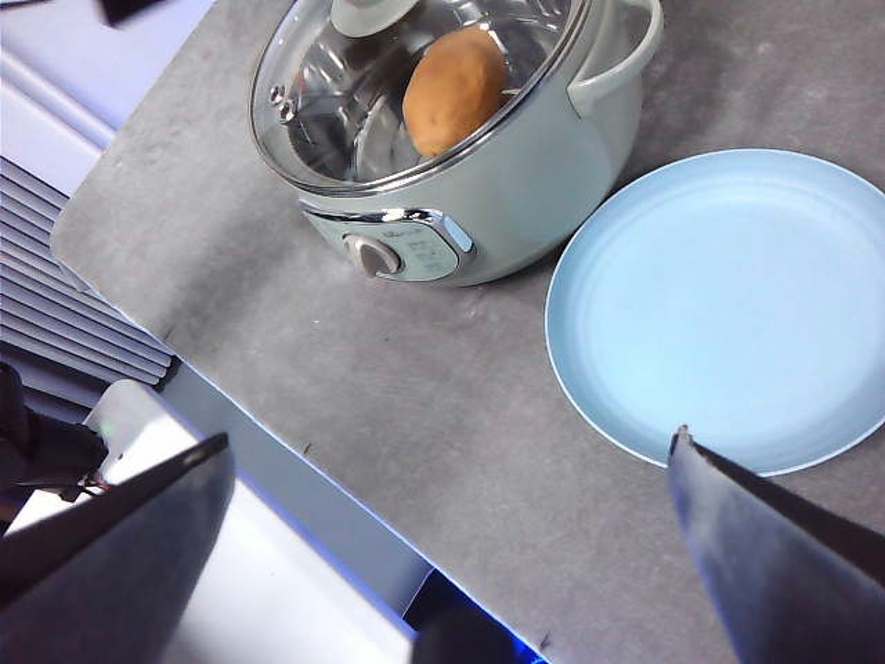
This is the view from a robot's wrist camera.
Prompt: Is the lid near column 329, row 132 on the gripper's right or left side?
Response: left

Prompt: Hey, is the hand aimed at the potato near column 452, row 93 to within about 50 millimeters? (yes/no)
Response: no

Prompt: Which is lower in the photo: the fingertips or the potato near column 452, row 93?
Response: the fingertips

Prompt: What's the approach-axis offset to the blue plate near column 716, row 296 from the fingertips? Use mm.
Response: 240 millimeters

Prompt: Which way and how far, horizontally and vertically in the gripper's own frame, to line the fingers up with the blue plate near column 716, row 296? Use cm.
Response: right: 15.8 centimeters and down: 4.4 centimeters

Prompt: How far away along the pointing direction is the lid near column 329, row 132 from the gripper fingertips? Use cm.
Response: 36.7 centimeters

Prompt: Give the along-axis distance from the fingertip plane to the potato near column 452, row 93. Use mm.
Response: 320 millimeters

